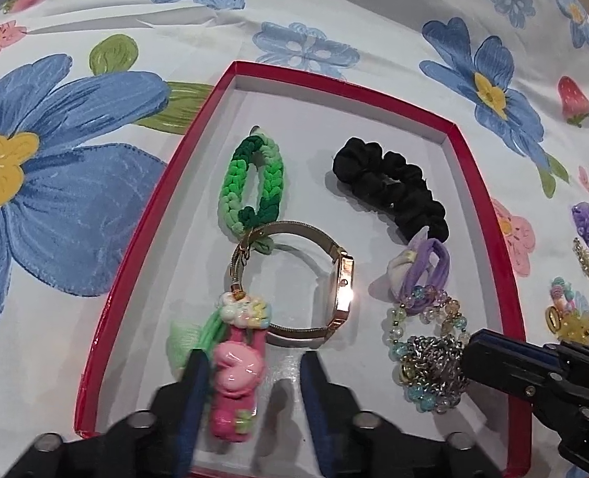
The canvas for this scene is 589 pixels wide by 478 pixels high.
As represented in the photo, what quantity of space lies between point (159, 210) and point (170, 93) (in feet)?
0.404

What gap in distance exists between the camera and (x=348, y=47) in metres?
0.317

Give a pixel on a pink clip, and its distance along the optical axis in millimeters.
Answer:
[235,395], 104 millimeters

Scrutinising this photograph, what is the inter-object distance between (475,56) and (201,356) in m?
0.560

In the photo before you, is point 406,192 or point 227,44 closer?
point 406,192

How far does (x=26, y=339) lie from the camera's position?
0.101 meters

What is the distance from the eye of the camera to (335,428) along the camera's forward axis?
0.073 m

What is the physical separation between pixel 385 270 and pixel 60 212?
0.186m

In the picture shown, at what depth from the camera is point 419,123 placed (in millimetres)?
275

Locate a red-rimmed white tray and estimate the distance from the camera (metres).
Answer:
[486, 207], 0.209 metres

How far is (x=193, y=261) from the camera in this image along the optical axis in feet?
0.504

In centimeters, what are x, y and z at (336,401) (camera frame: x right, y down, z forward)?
(1.3, 4.6, 8.4)

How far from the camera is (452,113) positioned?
318mm

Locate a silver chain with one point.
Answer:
(436, 366)

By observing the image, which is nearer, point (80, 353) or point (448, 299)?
point (80, 353)

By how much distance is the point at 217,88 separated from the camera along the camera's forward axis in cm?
21.8

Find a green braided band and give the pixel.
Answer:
[250,186]

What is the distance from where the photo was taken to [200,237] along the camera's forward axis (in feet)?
0.532

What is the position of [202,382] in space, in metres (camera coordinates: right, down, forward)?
(-0.029, 0.046, 0.094)

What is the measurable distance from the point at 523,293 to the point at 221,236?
0.751 ft

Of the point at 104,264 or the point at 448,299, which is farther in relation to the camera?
the point at 448,299

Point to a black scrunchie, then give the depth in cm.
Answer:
[389, 186], 20.2 cm

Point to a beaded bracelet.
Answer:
[431,311]
